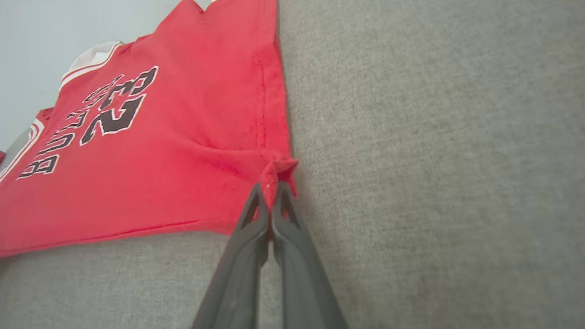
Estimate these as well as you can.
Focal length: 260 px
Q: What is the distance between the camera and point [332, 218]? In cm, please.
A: 10.4 centimeters
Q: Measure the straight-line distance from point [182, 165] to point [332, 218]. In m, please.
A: 0.100 meters
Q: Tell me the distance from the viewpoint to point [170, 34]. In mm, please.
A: 250 millimeters
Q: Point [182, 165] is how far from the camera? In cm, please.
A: 15.6 centimeters
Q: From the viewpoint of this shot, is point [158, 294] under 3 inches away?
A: no
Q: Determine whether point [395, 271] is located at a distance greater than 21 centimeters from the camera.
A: no
